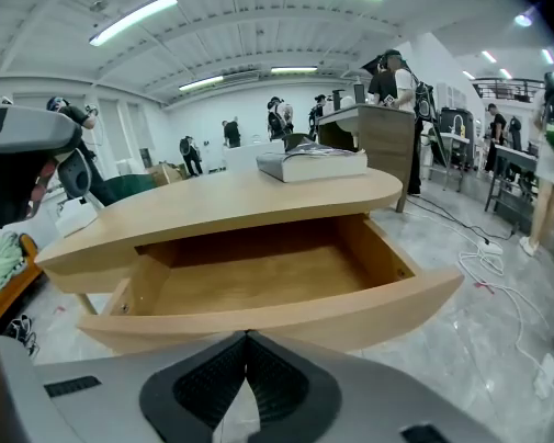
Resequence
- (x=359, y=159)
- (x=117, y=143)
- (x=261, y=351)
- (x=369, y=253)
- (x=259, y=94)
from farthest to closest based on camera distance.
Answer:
(x=259, y=94) > (x=117, y=143) > (x=359, y=159) > (x=369, y=253) > (x=261, y=351)

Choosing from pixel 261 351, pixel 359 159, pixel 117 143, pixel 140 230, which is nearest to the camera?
pixel 261 351

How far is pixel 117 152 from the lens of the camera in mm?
2435

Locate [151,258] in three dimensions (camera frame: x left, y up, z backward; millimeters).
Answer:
(195, -53, -207)

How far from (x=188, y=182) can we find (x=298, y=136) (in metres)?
2.317

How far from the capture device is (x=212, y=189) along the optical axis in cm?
32.2

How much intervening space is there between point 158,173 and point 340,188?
405.7cm

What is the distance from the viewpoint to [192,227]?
16.5 cm

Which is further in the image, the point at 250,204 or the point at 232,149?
the point at 232,149

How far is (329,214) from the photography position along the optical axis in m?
0.185

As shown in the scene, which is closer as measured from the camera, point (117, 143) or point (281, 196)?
point (281, 196)

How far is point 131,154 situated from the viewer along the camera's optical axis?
2793 millimetres

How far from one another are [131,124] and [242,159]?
3348 mm

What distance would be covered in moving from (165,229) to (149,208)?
16.5 centimetres

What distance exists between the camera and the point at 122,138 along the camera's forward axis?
2.530m

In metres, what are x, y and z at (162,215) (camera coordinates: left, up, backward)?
(0.168, 0.014, -0.209)

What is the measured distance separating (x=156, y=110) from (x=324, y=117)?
16.090 ft

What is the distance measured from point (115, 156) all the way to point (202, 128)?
273.3 centimetres

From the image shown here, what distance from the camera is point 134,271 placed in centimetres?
16.3

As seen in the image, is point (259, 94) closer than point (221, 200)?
No

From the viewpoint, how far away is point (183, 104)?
4050 mm

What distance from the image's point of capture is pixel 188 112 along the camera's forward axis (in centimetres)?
417.9

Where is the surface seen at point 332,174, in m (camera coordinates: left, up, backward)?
(-0.102, 0.085, -0.298)
